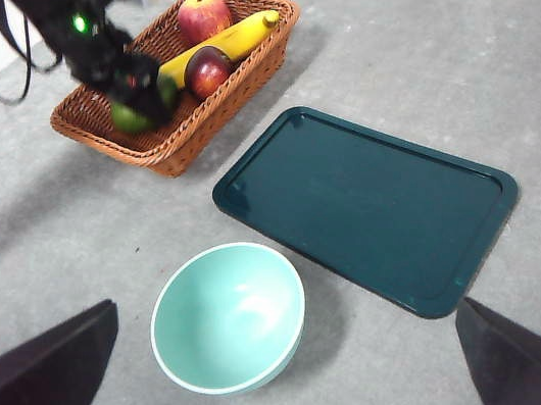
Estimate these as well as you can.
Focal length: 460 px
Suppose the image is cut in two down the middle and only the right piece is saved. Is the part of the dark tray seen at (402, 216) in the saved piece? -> yes
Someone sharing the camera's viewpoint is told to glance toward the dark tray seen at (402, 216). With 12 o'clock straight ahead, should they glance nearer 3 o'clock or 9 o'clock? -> 3 o'clock
